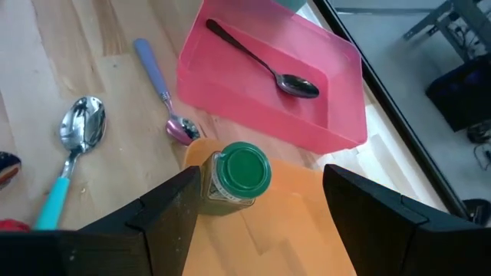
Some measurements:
Turn the image a quarter turn anticlockwise: which of the green-lidded jar @ <235, 175> or the purple-handled spoon @ <181, 129> is then nearer the left-hand edge?
Options: the purple-handled spoon | the green-lidded jar
the purple-handled spoon

In image coordinates where y increases downward, which object has the bigger y value: the purple-handled spoon @ <181, 129> or the green-lidded jar @ <235, 175>?
Options: the purple-handled spoon | the green-lidded jar
the green-lidded jar

With only the camera's flash as light, would the purple-handled spoon @ <181, 129> receive less flash light than the green-lidded jar @ <235, 175>?
Options: yes | no
yes

